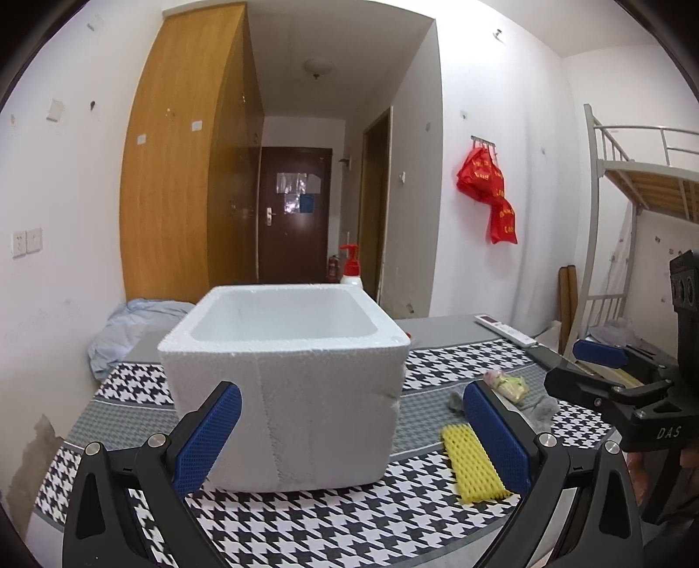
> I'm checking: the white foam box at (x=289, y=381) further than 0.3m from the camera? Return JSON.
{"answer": false}
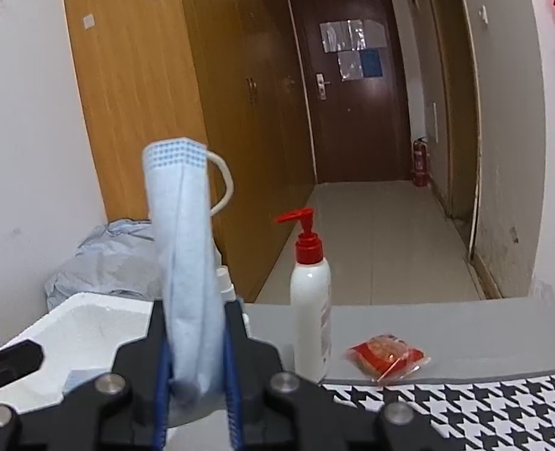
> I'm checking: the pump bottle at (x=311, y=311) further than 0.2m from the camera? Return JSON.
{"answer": true}
